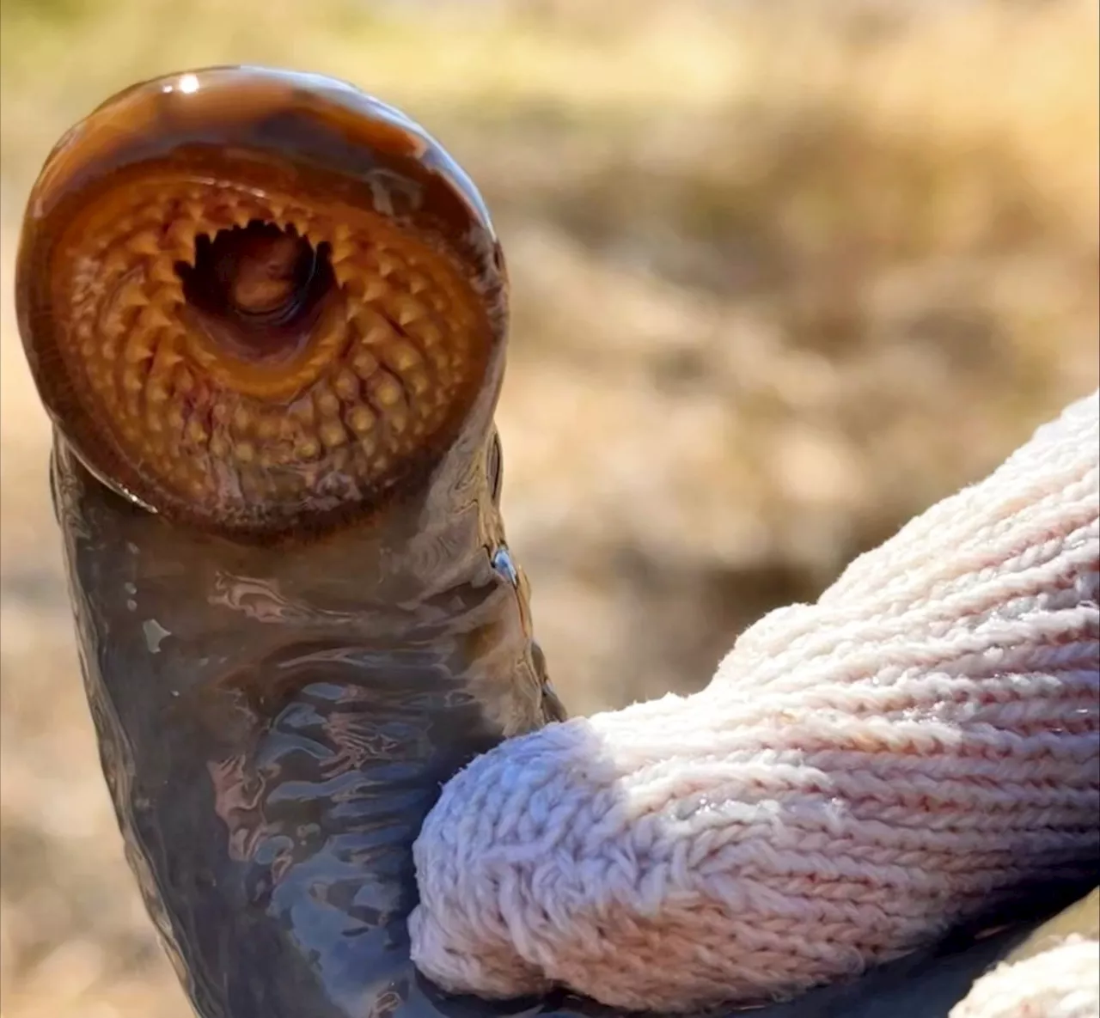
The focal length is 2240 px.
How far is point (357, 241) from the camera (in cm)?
18.6
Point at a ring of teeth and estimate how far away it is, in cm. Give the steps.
Pixel: (259, 405)
Opposite edges: (64, 326), (473, 382)
Size in pixels = √((473 − 64)² + (382 − 326)²) = 413 px
True size ≈ 3.5 cm
Distance from the camera = focal length × true size ÷ size in pixels = 2240 × 3.5 ÷ 413 = 19.0 cm
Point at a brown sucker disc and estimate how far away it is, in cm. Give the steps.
Pixel: (258, 299)
Opposite edges: (27, 220), (485, 375)
Size in pixels = √((485 − 27)² + (375 − 220)²) = 484 px
True size ≈ 4.1 cm
Distance from the camera = focal length × true size ÷ size in pixels = 2240 × 4.1 ÷ 484 = 19.0 cm
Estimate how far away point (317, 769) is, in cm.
20.8
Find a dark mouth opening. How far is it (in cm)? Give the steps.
Pixel: (258, 288)
Opposite edges: (180, 278), (333, 293)
Size in pixels = √((333 − 180)² + (293 − 278)²) = 154 px
True size ≈ 1.3 cm
Distance from the camera = focal length × true size ÷ size in pixels = 2240 × 1.3 ÷ 154 = 18.9 cm
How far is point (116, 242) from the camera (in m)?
0.186
